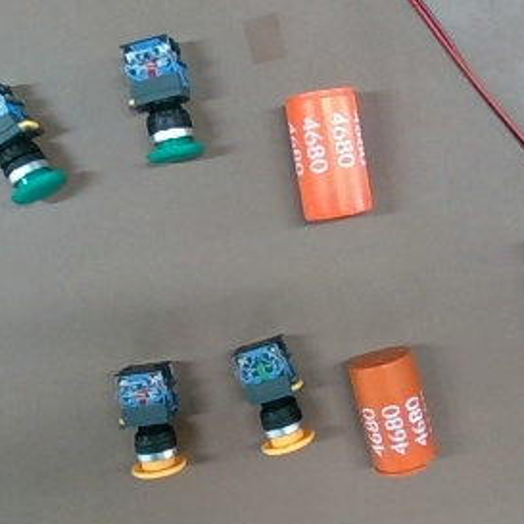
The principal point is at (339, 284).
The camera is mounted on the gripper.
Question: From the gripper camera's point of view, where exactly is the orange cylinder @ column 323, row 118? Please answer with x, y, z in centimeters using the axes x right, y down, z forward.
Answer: (-1.0, -10.5, 46.9)

